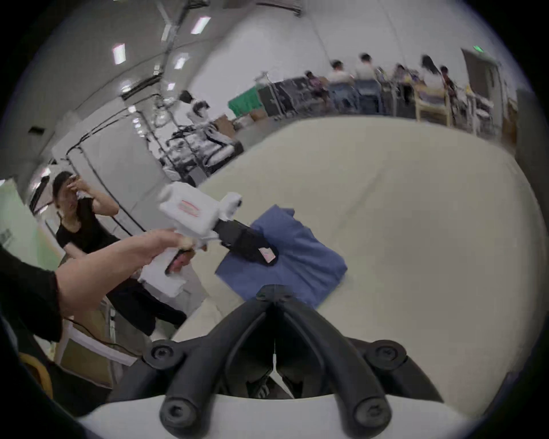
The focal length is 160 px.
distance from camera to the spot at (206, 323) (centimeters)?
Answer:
32.0
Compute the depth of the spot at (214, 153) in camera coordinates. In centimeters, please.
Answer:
252.6
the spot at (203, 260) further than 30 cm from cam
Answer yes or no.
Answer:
Yes.
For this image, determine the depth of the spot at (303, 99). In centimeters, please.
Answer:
336.4
